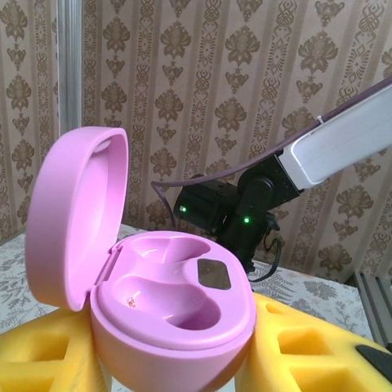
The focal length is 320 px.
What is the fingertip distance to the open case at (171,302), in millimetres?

Approximately 16 mm

